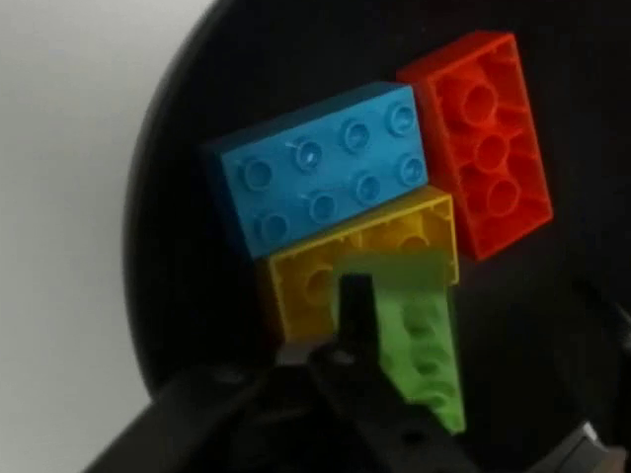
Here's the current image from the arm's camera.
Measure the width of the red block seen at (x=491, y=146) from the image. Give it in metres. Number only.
0.031
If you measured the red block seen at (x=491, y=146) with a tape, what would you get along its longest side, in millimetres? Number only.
58
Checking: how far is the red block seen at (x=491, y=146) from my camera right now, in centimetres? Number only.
19.8
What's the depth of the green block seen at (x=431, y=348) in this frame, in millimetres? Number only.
169
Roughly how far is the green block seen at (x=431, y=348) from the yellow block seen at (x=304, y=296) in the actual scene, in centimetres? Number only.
3.6
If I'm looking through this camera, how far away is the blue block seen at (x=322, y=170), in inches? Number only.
7.0
